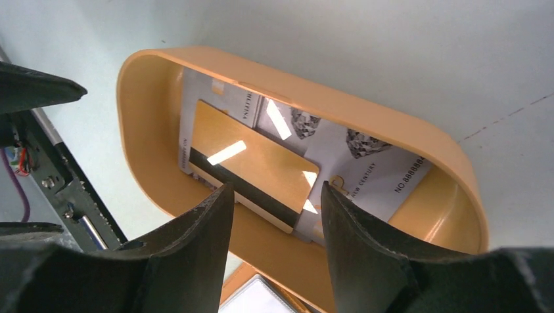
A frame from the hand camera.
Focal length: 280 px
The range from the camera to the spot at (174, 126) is 19.8 centimeters.
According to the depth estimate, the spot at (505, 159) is 11.7 centimeters from the camera.
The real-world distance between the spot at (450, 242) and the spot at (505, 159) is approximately 4.4 centimeters.
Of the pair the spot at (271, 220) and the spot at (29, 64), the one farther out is the spot at (29, 64).
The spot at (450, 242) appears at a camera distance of 13.1 centimeters.
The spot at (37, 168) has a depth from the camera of 35.2 centimeters.
